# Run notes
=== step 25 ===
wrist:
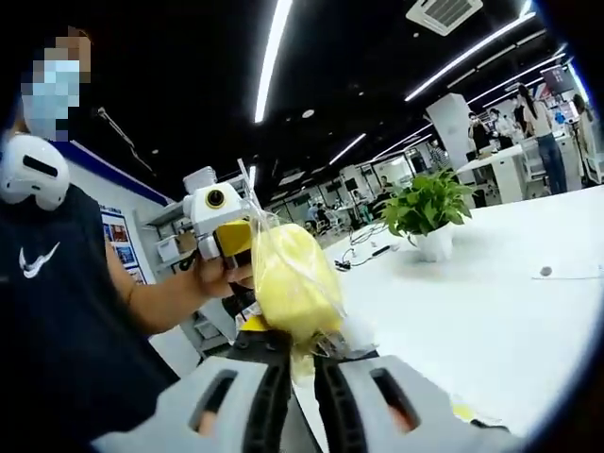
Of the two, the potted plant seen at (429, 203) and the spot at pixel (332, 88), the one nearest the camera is the potted plant seen at (429, 203).
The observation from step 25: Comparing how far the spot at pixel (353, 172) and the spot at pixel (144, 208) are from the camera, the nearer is the spot at pixel (144, 208).
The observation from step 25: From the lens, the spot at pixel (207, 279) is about 0.8 feet away.
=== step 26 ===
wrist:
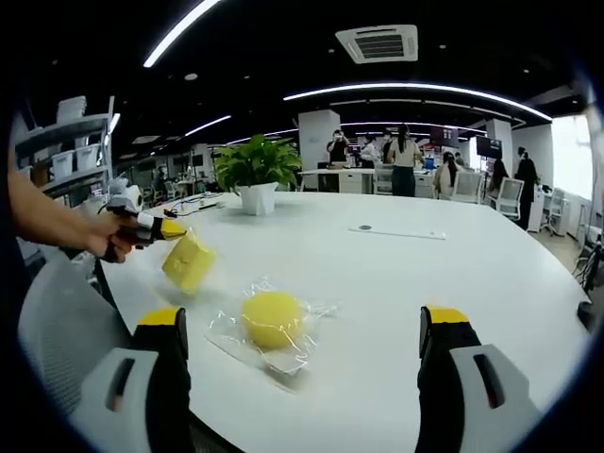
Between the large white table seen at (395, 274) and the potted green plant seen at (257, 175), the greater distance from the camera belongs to the potted green plant.
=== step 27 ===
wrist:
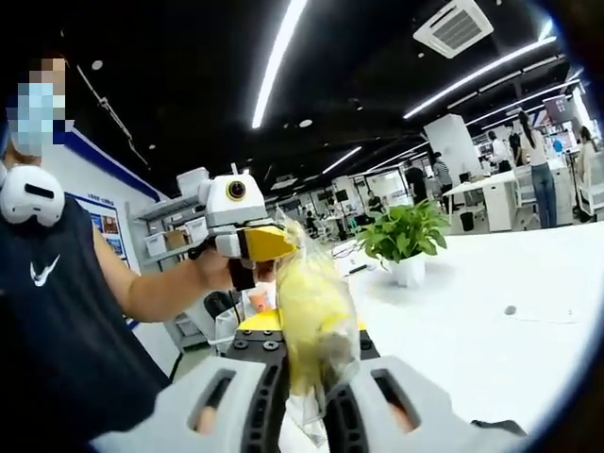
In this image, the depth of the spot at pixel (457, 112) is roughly 11.3 feet.
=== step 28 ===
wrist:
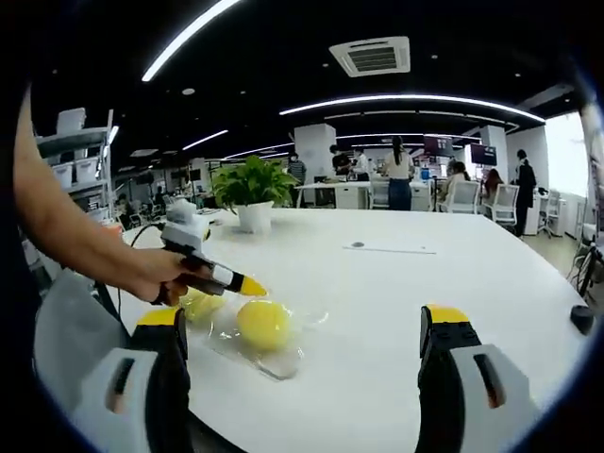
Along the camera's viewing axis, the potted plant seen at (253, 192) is 2.5 feet out.
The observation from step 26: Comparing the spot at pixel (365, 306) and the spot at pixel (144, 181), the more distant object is the spot at pixel (144, 181).
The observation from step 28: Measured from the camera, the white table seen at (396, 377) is 0.5 feet away.
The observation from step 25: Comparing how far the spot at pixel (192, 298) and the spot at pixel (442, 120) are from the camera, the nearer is the spot at pixel (192, 298).
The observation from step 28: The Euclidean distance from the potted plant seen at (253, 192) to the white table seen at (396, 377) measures 2.5 feet.
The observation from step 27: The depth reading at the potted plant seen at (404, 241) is 1.9 feet.
